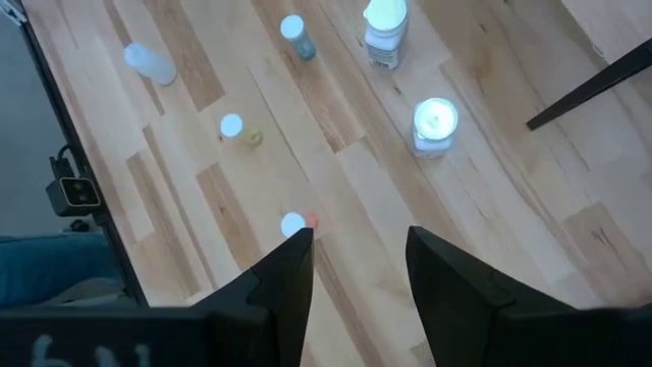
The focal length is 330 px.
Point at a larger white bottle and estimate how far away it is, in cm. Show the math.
Location: (390, 18)
Edge pixels: (365, 35), (404, 35)
Size in pixels = 404 - 365 = 39 px
True size ≈ 4.0 cm
Distance from the camera = focal length × true size / size in pixels = 330 × 4.0 / 39 = 33.8 cm
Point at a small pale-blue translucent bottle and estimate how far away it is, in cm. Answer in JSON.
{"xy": [292, 30], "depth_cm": 35.9}
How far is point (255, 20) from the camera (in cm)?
43.9
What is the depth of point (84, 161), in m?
0.48
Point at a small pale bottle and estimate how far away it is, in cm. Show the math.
Location: (435, 112)
Edge pixels: (414, 127), (455, 127)
Size in pixels = 455 - 414 = 41 px
True size ≈ 3.7 cm
Distance from the camera = focal length × true size / size in pixels = 330 × 3.7 / 41 = 29.8 cm
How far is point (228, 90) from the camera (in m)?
0.44
